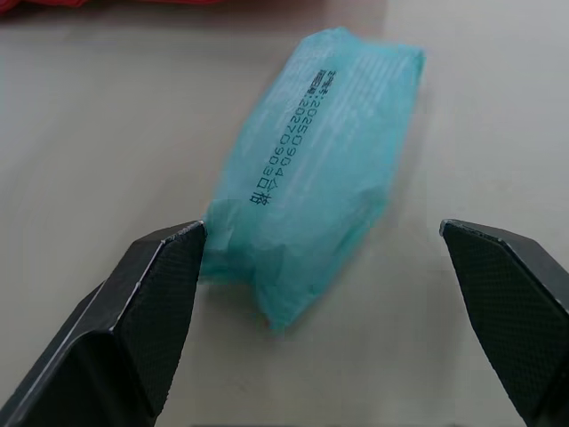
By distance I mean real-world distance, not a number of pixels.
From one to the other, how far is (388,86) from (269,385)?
10.5 centimetres

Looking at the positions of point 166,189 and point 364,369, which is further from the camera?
point 166,189

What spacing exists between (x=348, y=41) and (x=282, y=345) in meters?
0.11

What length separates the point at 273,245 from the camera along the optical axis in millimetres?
95

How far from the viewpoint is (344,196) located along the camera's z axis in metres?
0.10

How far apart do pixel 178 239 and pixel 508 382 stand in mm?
77

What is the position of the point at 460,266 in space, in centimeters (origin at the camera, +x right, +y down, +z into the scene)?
(4.6, 1.4, 9.0)

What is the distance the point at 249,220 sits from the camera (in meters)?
0.10

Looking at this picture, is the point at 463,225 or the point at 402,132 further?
the point at 402,132

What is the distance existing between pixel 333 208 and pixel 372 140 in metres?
0.03

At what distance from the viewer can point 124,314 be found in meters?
0.06

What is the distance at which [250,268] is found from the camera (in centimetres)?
9.7

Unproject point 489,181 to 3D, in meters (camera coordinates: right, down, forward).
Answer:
(0.070, -0.010, 0.119)

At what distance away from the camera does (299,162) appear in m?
0.11

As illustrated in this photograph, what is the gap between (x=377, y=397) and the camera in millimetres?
88

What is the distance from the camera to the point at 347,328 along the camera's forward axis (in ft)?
0.32

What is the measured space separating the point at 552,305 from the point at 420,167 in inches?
2.79

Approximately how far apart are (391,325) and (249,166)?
0.204 ft

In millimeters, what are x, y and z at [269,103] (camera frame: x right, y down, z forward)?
(-6, -37, 120)

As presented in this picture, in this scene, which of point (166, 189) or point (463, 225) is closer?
point (463, 225)

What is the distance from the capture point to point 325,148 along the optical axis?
0.356 ft
